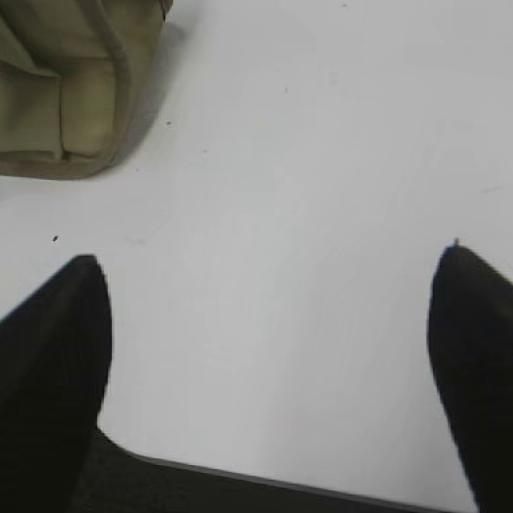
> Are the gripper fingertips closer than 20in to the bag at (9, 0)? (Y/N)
Y
